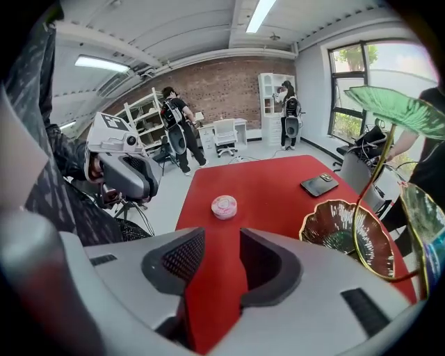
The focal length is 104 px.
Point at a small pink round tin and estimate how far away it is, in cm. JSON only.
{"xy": [224, 206], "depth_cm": 26.6}
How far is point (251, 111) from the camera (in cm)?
274.5
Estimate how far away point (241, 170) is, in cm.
44.4
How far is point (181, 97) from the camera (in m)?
2.506
